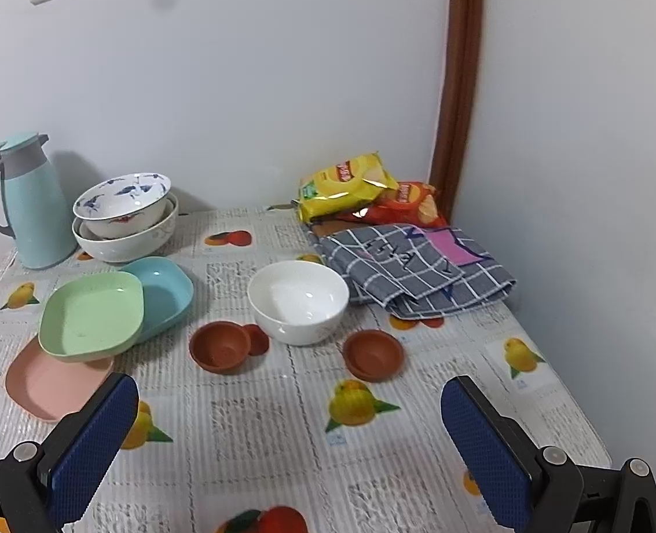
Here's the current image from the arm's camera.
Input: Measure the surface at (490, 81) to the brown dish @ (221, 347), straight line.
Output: 693 mm or so.
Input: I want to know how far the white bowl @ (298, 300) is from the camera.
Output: I'd say 472 mm.
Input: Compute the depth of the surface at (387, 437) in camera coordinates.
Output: The depth is 334 mm.
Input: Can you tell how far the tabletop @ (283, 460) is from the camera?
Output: Maybe 305 mm.
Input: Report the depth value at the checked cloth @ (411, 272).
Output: 521 mm, roughly.
